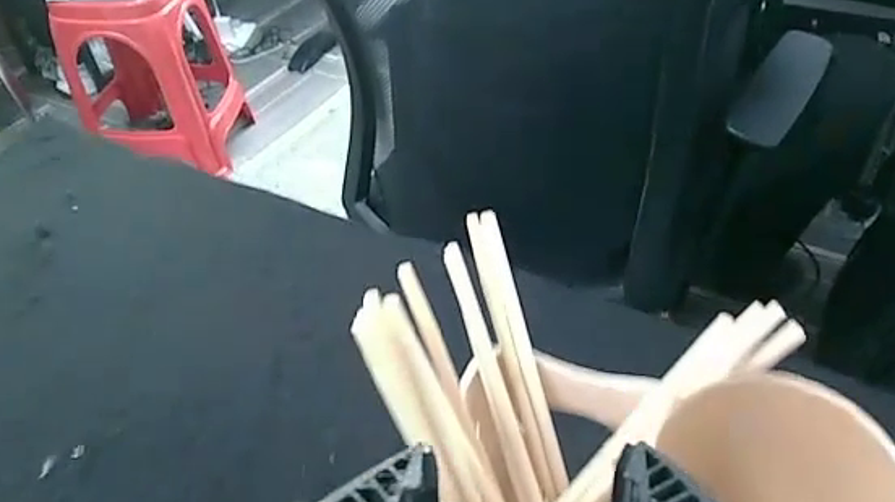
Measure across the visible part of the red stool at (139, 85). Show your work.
True size ~ 32.8 cm
Endpoints: (78, 109), (225, 53)
Size in the image = sqrt((225 - 78)**2 + (109 - 53)**2) = 157 px
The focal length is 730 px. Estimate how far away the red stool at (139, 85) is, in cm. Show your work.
Distance from the camera = focal length * true size / size in the image = 730 * 32.8 / 157 = 152.5 cm
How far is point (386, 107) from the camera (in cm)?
78.8
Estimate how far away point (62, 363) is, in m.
0.46
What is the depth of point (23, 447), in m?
0.42
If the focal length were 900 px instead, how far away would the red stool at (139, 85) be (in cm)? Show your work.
Distance from the camera = focal length * true size / size in the image = 900 * 32.8 / 157 = 188.0 cm
